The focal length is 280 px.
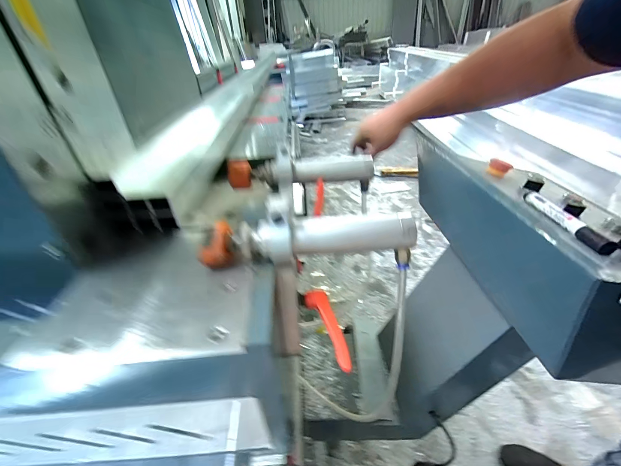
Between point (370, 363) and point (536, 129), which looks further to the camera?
point (536, 129)

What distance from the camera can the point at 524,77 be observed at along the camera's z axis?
0.380 metres

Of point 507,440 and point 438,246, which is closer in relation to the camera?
point 507,440

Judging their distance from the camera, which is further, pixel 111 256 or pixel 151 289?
pixel 111 256

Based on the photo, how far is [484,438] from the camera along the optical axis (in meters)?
0.909

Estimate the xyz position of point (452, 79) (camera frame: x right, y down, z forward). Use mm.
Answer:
(211, -227, 413)

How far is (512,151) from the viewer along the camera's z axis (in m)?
2.044

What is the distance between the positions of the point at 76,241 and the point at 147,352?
147 mm

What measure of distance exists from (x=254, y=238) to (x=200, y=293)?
7.1 cm

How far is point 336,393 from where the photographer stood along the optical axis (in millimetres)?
611

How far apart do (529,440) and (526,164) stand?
6.177 feet

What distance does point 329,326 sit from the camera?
11.28 inches

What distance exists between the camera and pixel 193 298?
254 mm

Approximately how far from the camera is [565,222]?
0.343m

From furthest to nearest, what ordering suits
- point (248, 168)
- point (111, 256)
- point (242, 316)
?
point (248, 168)
point (111, 256)
point (242, 316)

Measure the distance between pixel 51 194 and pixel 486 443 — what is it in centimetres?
125.6

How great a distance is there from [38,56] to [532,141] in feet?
8.568

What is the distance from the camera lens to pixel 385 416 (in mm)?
580

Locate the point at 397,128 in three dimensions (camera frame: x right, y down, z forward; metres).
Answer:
(0.153, -0.185, 0.493)

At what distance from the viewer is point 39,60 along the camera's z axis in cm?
25.0

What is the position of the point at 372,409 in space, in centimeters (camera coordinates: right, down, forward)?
(13.1, 37.2, 58.7)

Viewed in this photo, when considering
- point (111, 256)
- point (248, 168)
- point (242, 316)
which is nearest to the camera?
point (242, 316)

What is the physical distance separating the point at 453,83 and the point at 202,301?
44.9 centimetres
